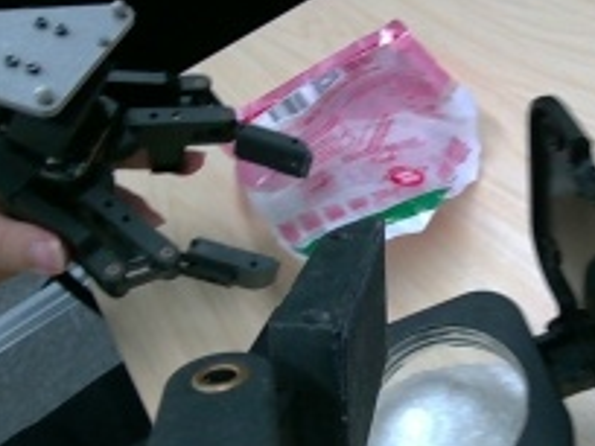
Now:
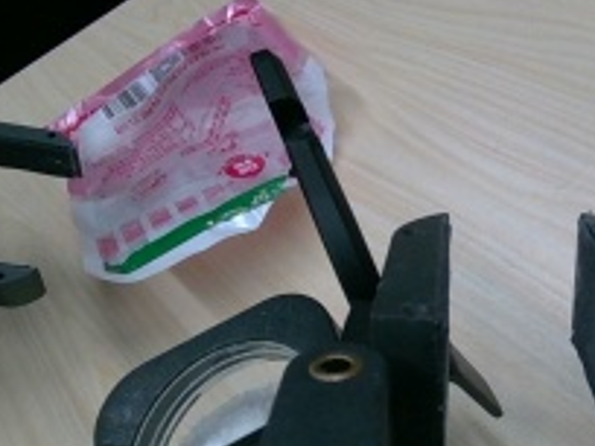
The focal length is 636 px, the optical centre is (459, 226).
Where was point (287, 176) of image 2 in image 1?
[447, 189]
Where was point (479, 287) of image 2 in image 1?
out of view
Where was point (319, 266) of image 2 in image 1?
[462, 270]
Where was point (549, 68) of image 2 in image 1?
out of view
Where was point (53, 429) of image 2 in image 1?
hidden
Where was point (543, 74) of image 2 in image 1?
out of view
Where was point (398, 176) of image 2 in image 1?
hidden
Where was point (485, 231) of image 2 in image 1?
out of view
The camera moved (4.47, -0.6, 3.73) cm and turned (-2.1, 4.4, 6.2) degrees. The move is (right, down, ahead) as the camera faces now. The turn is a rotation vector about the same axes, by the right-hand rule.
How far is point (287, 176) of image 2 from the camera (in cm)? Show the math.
In image 1: (447, 189)
Lens distortion: small
Corrected for the turn = (447, 189) rotated by (2.1, -4.4, -6.2) degrees = (393, 170)
Parallax in x = 393 − 287 = 106 px
Pixels from centre = 393 − 459 = -66 px
Depth = (focal length × move right − pixels from centre × move ahead) / parallax = (636 × 4.47 − (-66) × 3.73) / 106 = (2842.92 − (-246.18)) / 106 = 3089.1 / 106 = 29.1 cm
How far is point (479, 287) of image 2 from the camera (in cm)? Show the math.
In image 1: out of view, so can't triangulate
Estimated depth ≈ 27.4 cm
